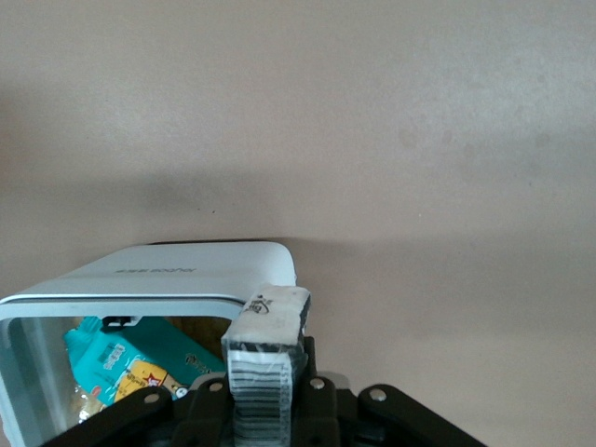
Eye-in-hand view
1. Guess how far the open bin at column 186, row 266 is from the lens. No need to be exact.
About 212 mm
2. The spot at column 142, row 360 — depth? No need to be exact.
About 177 mm
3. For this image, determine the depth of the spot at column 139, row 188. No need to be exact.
About 283 mm
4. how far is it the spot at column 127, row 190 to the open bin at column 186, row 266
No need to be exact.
About 113 mm
